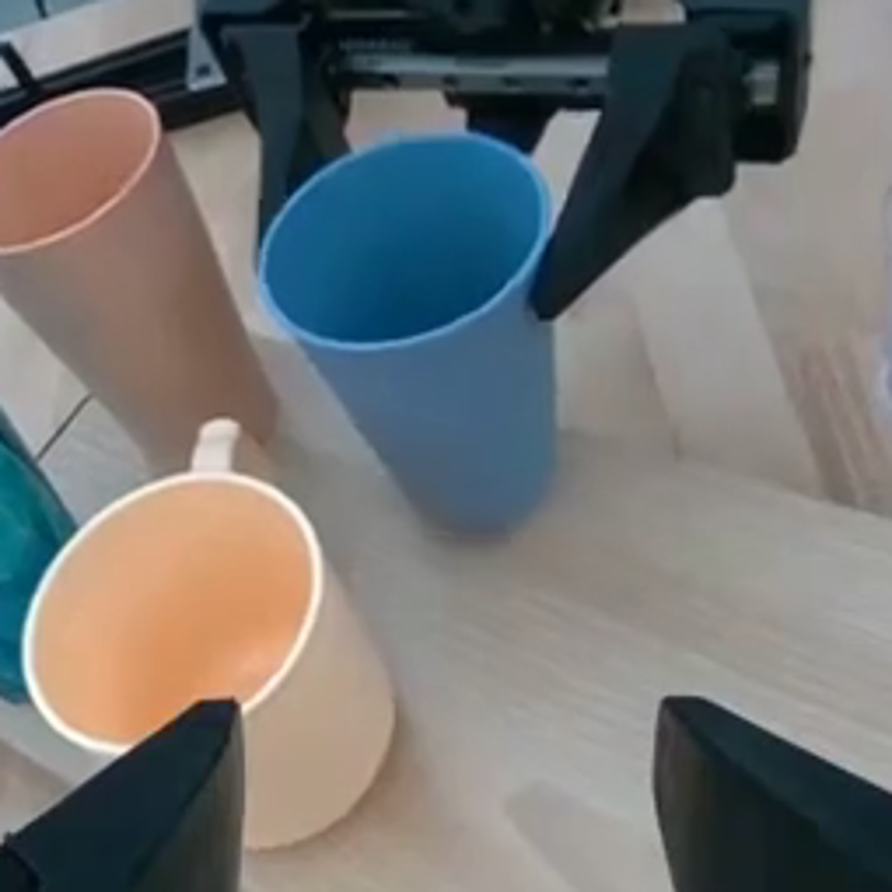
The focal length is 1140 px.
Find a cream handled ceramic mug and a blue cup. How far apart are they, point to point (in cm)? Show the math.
Cream handled ceramic mug: pixel (190, 606), depth: about 34.1 cm
Blue cup: pixel (407, 236), depth: about 33.9 cm
Difference across the image: about 12.9 cm
Depth difference = 34.1 - 33.9 = 0.2 cm
Distance = sqrt(difference across the image^2 + depth difference^2) = sqrt(12.9^2 + 0.2^2) = 12.9 cm
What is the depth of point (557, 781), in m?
0.330
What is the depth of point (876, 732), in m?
0.311
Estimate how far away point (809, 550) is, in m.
0.347
